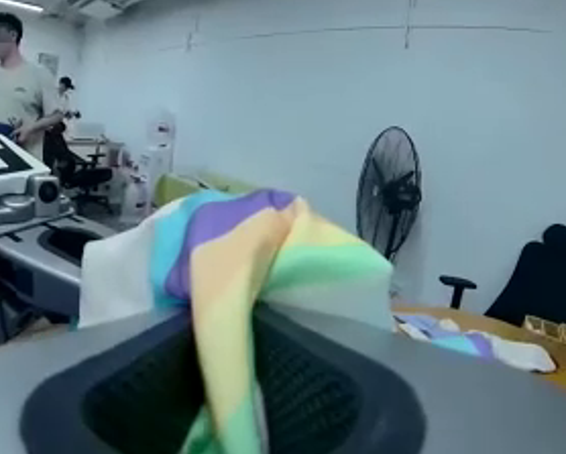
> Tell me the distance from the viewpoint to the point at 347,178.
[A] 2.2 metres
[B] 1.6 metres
[A]
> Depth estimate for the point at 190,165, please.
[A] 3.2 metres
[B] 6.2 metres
[A]
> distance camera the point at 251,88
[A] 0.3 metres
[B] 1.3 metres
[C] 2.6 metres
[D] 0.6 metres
[C]
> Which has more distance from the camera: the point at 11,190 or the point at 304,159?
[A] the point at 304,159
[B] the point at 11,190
[A]
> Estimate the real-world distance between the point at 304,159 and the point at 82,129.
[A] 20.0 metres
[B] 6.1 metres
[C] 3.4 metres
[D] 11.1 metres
[C]
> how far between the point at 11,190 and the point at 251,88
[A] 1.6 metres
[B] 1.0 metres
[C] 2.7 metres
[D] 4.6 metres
[C]
